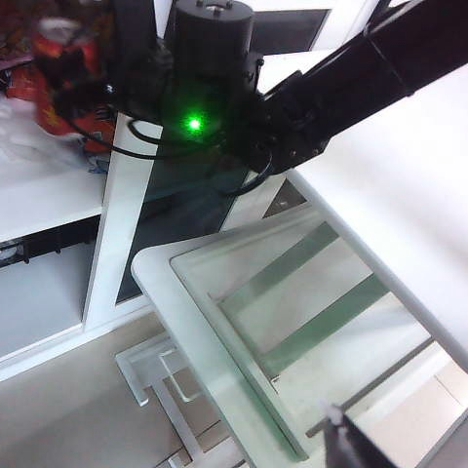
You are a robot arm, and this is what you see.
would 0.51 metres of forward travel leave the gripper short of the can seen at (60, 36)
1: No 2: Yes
1
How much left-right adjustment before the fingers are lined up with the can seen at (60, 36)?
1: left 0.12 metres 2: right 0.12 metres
1
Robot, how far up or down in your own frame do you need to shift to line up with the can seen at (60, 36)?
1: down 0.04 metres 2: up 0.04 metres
2
